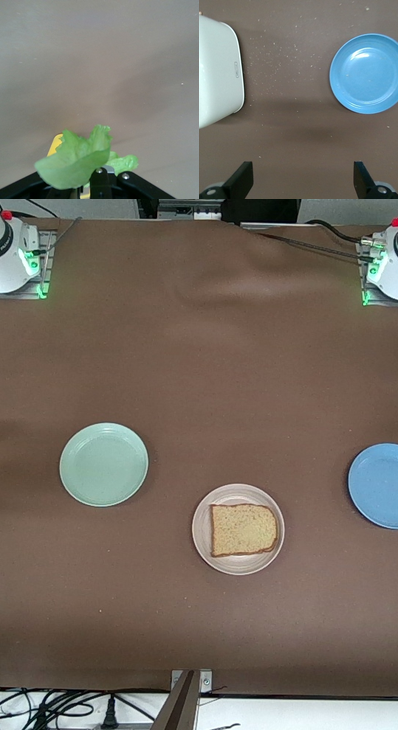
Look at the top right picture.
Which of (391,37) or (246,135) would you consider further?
(246,135)

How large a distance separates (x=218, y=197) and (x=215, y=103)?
274mm

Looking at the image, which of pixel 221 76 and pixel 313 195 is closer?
pixel 221 76

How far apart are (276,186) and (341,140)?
25.0 centimetres

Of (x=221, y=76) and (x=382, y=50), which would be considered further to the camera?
(x=382, y=50)

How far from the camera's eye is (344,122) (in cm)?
46.5

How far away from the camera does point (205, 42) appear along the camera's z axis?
12.60 inches

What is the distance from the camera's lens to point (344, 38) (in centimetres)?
42.1

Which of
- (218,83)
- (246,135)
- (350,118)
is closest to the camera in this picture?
(218,83)

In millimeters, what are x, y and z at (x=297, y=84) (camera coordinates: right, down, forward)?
(-2, -41, 459)

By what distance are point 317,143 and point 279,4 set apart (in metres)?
0.378

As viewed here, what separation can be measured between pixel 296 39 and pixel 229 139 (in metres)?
0.340

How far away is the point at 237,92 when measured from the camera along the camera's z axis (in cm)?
42.9

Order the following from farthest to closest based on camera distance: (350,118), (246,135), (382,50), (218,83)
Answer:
(246,135), (350,118), (382,50), (218,83)

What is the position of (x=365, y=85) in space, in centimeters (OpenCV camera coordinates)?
(17.3, -3.6, 43.1)

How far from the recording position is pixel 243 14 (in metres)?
0.439

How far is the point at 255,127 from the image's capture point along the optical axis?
49.8 cm

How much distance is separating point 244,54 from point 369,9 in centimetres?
33.4

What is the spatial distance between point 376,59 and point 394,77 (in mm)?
66

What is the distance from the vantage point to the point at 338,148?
1.583 ft

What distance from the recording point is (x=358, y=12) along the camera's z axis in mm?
405

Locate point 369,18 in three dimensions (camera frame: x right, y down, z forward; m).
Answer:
(0.174, -0.200, 0.404)

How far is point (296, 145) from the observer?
0.496 metres
